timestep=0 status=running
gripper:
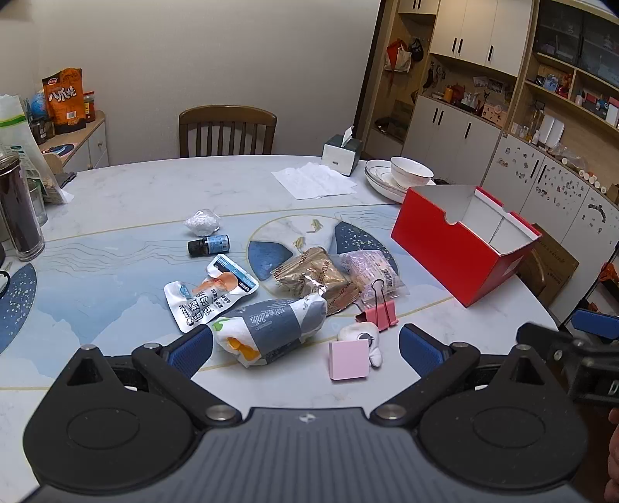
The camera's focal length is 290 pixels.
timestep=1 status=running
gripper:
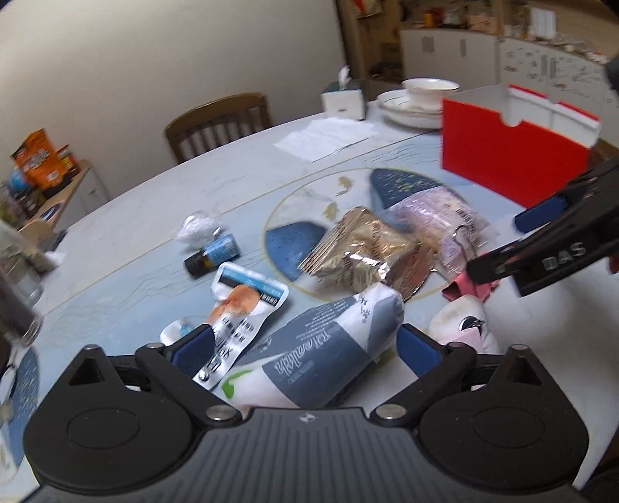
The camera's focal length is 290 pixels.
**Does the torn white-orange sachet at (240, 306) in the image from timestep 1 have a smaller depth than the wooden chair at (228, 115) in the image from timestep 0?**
yes

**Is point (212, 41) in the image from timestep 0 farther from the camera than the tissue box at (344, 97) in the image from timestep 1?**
yes

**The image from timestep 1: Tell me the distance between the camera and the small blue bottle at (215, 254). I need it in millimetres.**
301

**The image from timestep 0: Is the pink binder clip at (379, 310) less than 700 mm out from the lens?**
yes

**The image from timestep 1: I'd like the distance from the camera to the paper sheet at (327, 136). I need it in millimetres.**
536

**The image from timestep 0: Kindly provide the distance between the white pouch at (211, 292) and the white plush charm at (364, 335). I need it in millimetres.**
191

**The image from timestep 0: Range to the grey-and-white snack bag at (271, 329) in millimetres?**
267

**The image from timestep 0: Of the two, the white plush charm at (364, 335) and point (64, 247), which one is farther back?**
point (64, 247)

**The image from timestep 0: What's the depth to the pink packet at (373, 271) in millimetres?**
395

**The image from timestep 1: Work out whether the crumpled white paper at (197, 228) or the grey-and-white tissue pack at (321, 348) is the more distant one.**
crumpled white paper

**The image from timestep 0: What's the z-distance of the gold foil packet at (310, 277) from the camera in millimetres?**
360

